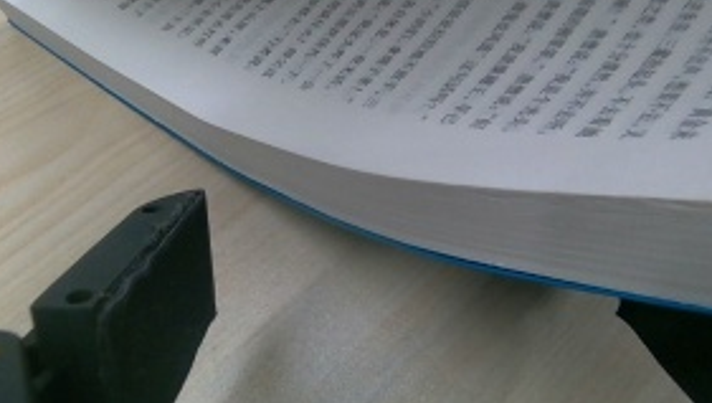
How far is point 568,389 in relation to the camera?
4.76 inches

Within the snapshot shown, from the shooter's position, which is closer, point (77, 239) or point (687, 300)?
point (687, 300)

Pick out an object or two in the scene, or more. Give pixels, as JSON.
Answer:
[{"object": "printed pages", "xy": [535, 34]}]

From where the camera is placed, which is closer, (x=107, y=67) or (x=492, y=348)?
(x=492, y=348)

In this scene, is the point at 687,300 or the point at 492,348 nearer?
the point at 687,300

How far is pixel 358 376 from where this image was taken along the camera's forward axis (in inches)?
4.89

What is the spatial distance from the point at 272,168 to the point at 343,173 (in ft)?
0.078

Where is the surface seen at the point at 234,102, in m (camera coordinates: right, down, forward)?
(-0.032, -0.026, 0.146)

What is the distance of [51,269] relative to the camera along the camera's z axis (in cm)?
13.9

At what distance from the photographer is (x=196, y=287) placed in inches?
3.43

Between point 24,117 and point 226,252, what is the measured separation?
0.079 metres

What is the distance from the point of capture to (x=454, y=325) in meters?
0.129

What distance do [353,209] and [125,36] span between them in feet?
0.324

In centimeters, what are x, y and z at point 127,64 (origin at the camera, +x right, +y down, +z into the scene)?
(-6.7, -4.0, 16.1)

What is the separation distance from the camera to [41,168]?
0.504 feet

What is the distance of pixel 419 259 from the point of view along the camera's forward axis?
0.448 feet

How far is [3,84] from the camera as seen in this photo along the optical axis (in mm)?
169
